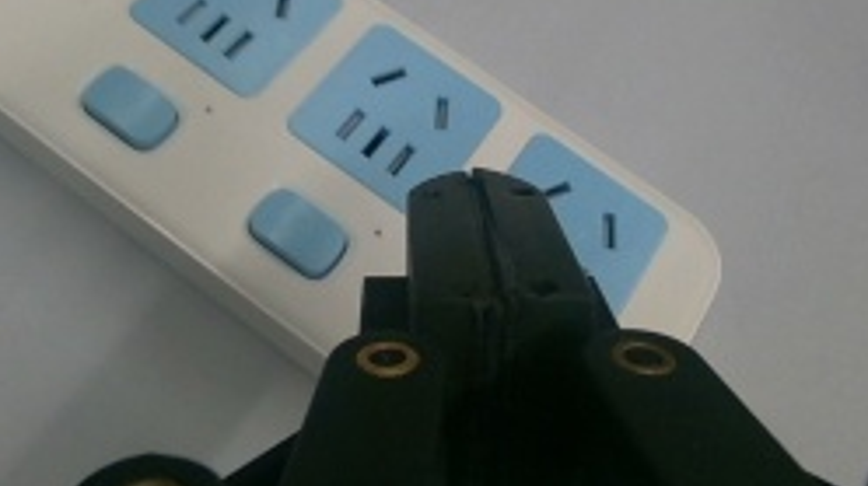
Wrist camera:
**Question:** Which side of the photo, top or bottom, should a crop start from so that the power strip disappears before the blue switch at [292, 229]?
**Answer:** Top

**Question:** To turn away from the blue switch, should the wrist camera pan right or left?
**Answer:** Right

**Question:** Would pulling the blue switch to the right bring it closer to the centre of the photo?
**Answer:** Yes

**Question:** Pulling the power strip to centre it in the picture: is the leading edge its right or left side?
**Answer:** Right

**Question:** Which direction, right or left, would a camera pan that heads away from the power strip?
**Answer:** Right

